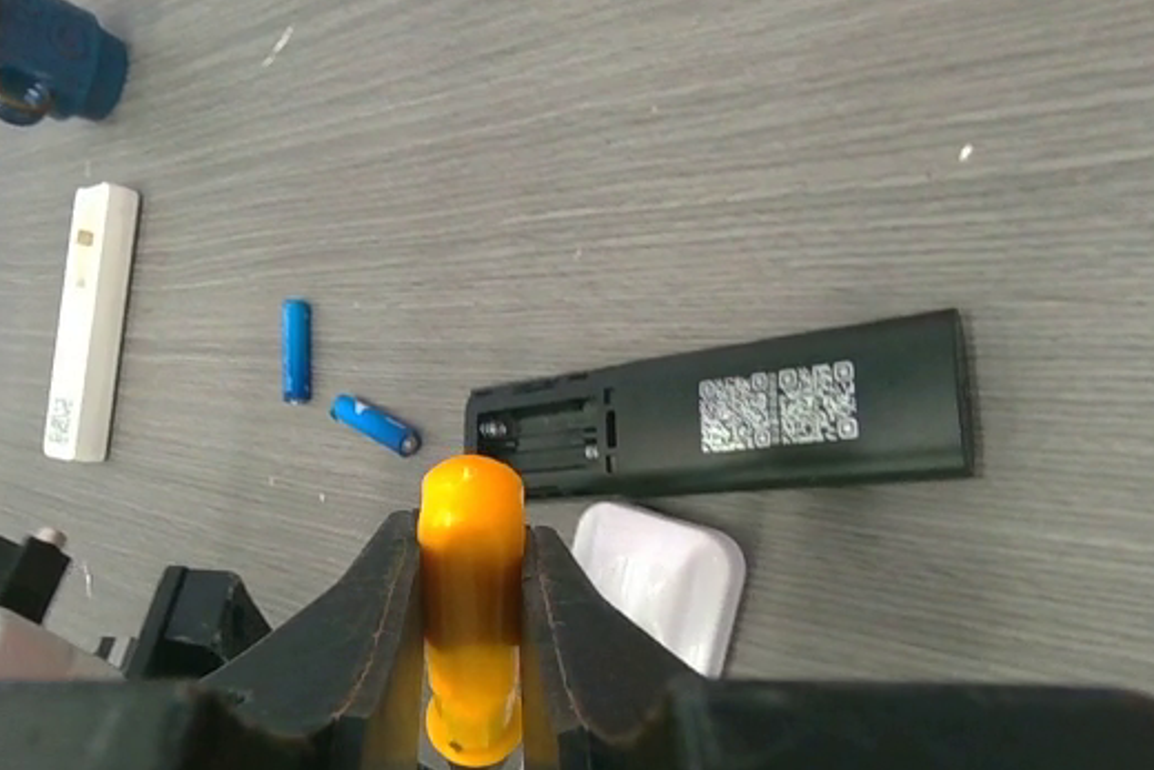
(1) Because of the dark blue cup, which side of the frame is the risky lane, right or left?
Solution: left
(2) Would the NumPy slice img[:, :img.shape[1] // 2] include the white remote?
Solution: yes
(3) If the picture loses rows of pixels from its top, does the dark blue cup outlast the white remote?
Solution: no
